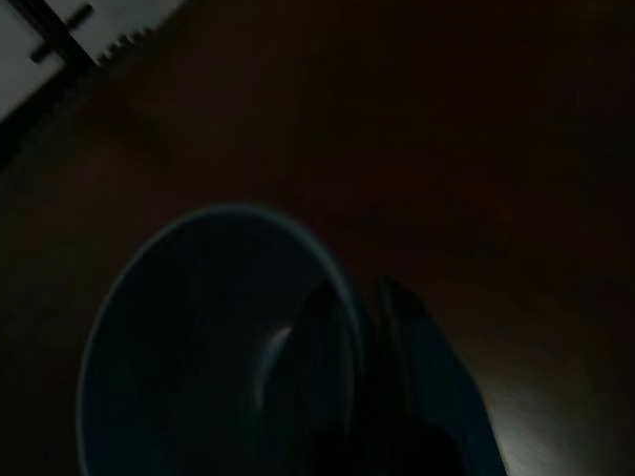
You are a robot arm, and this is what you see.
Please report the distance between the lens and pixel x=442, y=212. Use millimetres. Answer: 203 mm
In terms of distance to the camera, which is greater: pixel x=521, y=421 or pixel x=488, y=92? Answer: pixel x=488, y=92
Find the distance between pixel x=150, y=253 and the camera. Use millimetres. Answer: 129 mm
